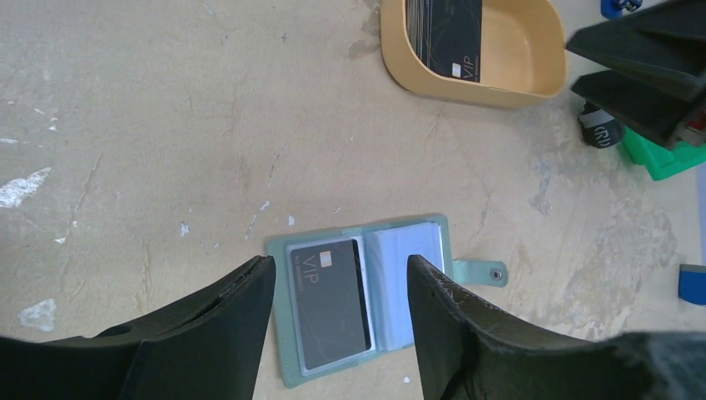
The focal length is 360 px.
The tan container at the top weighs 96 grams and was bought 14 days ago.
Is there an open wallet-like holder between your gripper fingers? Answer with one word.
Yes

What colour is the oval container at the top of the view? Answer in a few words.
Tan or light orange

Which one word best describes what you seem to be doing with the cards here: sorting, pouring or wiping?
Sorting

Actual length of the black VIP credit card at x=329, y=304, please.
About 9 cm.

What depth would a depth sensor at the camera report for the black VIP credit card at x=329, y=304?
About 26 cm.

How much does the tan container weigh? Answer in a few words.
96 grams

Does the width of the black VIP credit card at x=329, y=304 exceed 10 cm?
No.

